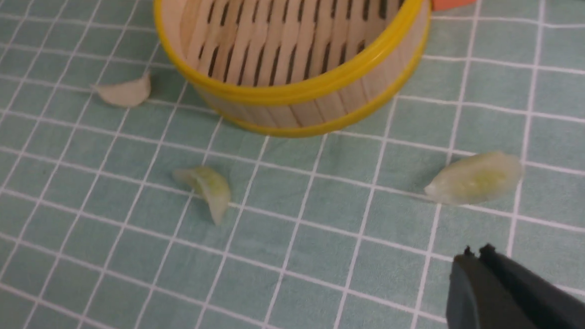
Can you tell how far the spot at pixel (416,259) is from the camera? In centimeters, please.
30.9 centimetres
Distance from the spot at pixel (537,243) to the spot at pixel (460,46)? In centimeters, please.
16.6 centimetres
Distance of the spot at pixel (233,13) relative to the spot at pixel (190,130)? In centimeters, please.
11.1 centimetres
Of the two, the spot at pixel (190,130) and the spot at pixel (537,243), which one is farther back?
the spot at pixel (190,130)
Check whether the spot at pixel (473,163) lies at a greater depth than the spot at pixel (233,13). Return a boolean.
false
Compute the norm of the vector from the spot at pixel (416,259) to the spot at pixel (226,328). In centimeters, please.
14.4 centimetres
